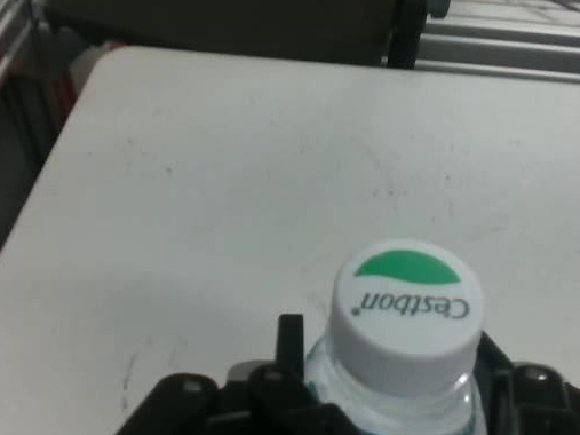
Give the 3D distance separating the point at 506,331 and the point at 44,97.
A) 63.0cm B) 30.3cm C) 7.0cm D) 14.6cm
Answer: A
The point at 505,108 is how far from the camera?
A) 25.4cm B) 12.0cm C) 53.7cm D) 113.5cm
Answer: C
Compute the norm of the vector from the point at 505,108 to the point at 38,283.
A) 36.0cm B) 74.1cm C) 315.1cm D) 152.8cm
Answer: A
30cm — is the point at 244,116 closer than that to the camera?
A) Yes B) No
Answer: B
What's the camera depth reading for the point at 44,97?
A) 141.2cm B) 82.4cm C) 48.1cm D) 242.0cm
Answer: B
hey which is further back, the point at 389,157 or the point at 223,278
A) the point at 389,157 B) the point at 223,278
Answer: A
